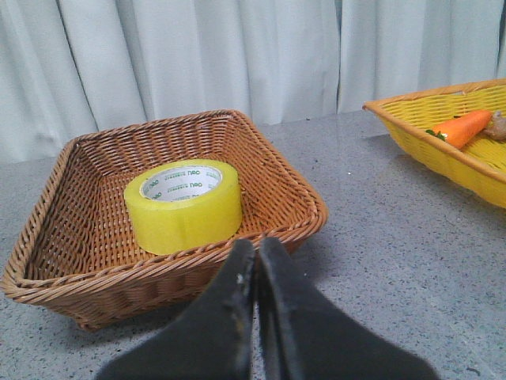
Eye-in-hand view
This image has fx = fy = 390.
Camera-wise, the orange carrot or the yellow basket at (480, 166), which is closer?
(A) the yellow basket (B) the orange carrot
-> A
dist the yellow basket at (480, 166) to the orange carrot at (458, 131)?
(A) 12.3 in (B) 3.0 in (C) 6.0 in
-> C
